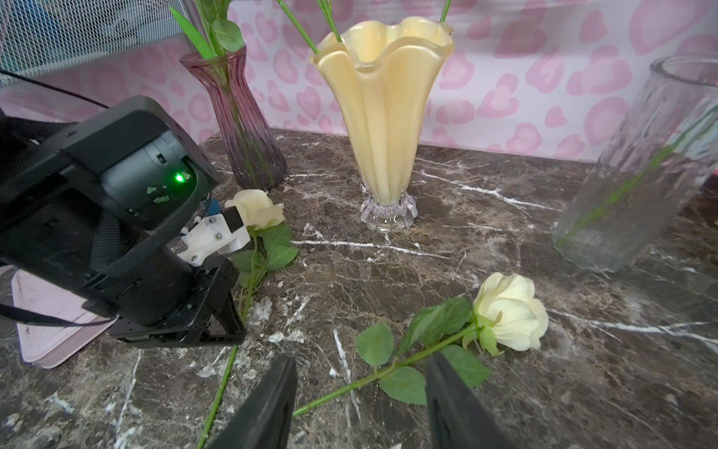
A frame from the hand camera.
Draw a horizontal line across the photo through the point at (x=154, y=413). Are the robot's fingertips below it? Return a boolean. False.
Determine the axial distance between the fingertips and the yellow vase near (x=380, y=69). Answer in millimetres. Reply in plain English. For the fingertips to be even with the yellow vase near (x=380, y=69), the arm must advance 212 mm.
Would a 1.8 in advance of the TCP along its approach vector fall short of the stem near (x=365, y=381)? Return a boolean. true
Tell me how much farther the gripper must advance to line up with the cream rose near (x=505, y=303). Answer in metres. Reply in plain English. In the gripper's forward direction, the gap from the tips to the cream rose near (x=505, y=303) measures 0.126 m.
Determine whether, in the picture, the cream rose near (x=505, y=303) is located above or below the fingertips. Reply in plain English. The cream rose near (x=505, y=303) appears above the fingertips in the picture.
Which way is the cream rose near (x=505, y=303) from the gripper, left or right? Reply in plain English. Horizontally, the cream rose near (x=505, y=303) is offset from the gripper to the right.
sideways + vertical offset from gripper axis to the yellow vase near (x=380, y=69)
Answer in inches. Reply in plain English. The sideways and vertical offset from the gripper's axis to the yellow vase near (x=380, y=69) is 0.8 in right and 4.1 in up.
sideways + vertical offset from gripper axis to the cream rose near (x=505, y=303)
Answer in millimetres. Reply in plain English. In the gripper's own frame, pointing the fingers straight at the cream rose near (x=505, y=303) calls for a shift of 143 mm right and 85 mm down.
